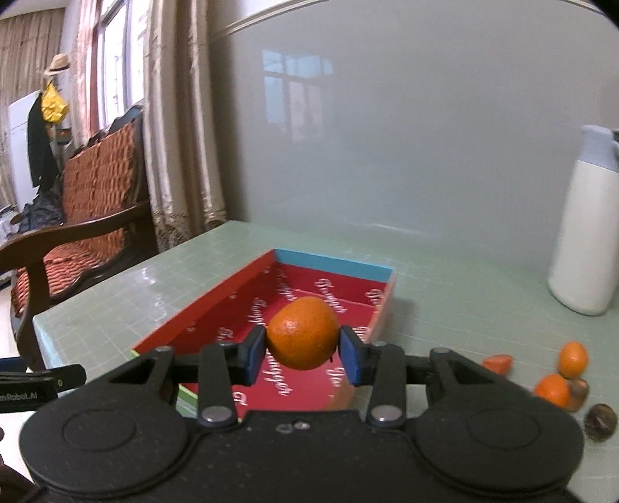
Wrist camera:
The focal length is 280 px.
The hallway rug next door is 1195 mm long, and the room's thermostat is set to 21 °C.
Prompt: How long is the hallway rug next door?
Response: The hallway rug next door is 1195 mm long.

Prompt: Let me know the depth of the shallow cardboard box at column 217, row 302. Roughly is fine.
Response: 297 millimeters

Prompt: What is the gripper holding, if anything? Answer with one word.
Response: Orange

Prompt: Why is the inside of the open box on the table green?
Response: The inside of the box is actually red, with white lettering.

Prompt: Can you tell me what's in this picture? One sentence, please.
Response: A black gripper holds a round orange fruit in front of an open red-lined box on a pale green table, with small fruits and a white jug to the right and a wooden seat by a curtained window to the left.

